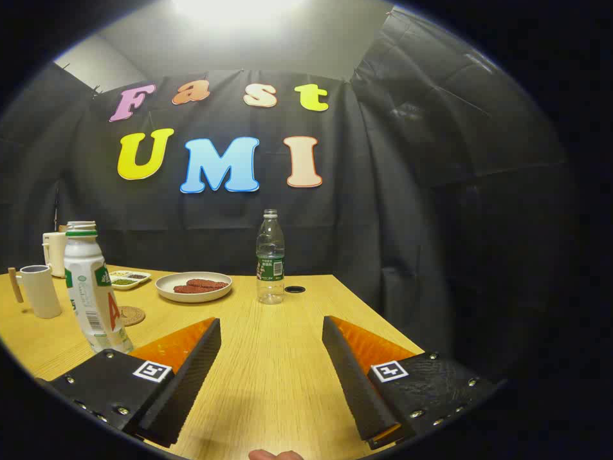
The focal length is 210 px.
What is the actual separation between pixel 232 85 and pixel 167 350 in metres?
1.25

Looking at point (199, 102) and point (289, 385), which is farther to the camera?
point (199, 102)

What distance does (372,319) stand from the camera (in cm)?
33.6

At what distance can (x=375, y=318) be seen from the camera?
34.2cm

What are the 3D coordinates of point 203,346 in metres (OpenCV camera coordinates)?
(-0.056, 0.076, 0.092)

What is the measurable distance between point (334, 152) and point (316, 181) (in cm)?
18.4

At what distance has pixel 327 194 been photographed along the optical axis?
89.4cm

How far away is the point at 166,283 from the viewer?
1.451ft

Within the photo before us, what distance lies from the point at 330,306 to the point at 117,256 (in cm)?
89.4

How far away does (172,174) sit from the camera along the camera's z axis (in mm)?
727

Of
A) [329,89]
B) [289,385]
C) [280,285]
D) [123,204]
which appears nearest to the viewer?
[289,385]

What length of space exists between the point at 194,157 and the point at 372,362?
3.097 ft

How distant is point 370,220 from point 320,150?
424 mm

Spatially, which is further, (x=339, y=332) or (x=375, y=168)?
(x=375, y=168)

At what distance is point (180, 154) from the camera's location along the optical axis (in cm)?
73.9

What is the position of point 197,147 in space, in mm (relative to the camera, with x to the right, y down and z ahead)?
(-454, -419, 761)

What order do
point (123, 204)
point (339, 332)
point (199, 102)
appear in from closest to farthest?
point (339, 332) < point (123, 204) < point (199, 102)

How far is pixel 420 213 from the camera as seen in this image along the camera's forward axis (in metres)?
0.77

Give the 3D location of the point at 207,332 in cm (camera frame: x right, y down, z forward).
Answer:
(-6.1, 7.6, 10.9)

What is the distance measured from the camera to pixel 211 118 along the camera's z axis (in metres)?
0.78

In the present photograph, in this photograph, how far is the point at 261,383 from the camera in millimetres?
164

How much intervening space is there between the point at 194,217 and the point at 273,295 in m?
0.54

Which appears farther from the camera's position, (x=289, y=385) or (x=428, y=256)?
(x=428, y=256)
